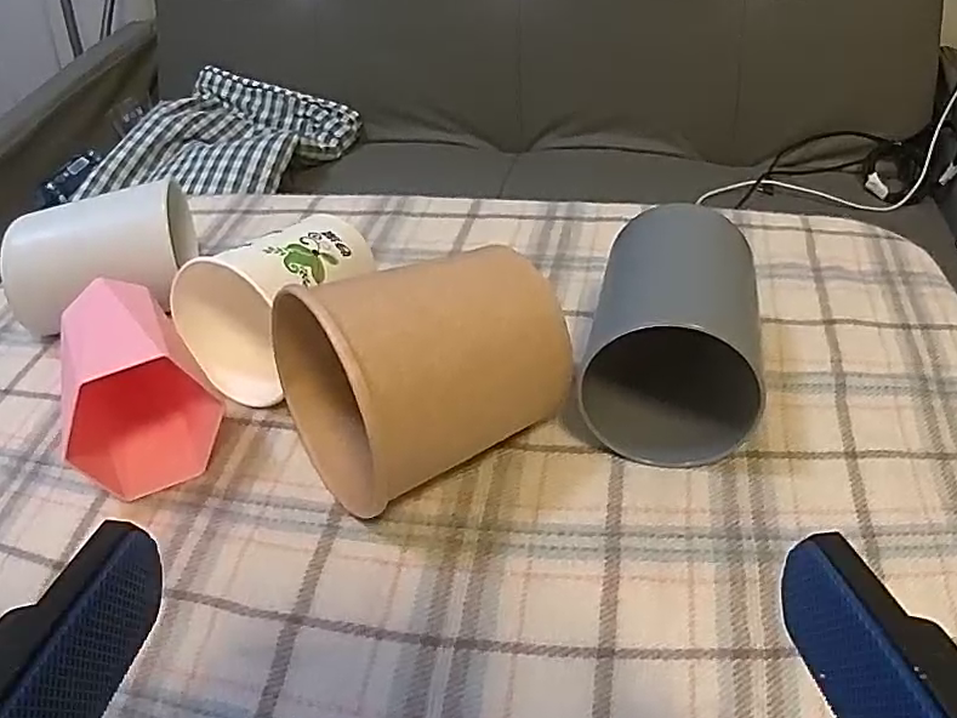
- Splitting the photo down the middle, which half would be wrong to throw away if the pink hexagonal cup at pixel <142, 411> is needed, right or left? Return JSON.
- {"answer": "left"}
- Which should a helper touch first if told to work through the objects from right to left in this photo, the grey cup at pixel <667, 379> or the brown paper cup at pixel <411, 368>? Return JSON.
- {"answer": "the grey cup"}
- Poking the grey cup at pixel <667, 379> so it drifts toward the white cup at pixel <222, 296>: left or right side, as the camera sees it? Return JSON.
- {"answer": "right"}
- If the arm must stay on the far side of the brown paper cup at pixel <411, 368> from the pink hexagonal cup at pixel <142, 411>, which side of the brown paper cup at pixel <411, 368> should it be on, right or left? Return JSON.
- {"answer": "right"}
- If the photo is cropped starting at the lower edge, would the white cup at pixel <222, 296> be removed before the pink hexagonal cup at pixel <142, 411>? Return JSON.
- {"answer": "no"}
